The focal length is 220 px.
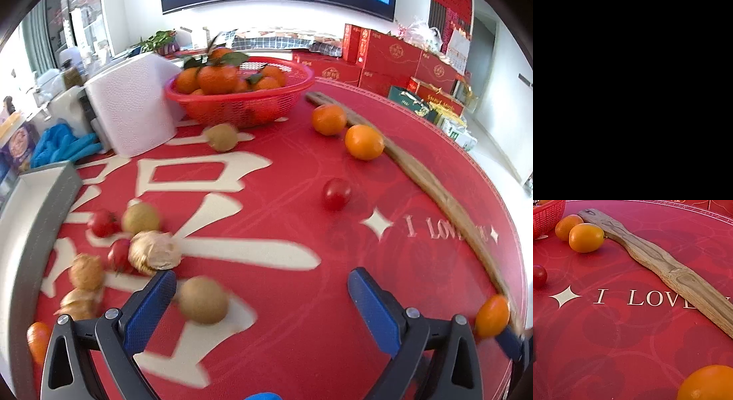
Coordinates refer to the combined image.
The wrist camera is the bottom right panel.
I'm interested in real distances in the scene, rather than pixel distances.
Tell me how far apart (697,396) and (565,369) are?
84 millimetres

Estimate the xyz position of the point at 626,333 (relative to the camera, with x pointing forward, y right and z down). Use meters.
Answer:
(0.147, -0.004, 0.023)

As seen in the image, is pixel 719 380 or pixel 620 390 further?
pixel 620 390

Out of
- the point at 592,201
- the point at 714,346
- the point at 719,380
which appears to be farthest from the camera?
the point at 592,201

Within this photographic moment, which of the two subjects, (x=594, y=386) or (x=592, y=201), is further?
(x=592, y=201)

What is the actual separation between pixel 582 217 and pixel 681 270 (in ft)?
0.635

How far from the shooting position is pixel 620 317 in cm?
15.9

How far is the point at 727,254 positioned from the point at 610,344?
0.557 feet

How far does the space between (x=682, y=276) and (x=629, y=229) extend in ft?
0.424

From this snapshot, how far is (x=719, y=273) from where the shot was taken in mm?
198

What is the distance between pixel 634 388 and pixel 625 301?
7.4 centimetres

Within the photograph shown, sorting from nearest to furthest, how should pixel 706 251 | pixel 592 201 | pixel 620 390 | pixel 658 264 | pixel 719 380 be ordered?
1. pixel 719 380
2. pixel 620 390
3. pixel 658 264
4. pixel 706 251
5. pixel 592 201

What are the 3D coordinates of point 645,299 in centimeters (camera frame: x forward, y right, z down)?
(17.2, 1.0, 0.0)

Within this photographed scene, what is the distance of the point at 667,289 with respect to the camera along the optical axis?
7.09 inches

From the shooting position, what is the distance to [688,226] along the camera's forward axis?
0.931 feet

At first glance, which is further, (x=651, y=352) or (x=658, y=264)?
(x=658, y=264)

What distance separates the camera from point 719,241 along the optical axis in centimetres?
25.3

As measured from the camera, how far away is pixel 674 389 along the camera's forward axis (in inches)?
4.50

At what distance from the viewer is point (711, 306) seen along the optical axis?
0.499 feet

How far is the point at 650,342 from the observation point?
14.0 cm

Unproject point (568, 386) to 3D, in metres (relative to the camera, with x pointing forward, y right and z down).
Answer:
(0.119, -0.039, 0.050)

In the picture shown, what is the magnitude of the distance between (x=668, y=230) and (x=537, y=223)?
0.168 m

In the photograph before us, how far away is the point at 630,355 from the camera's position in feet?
0.438
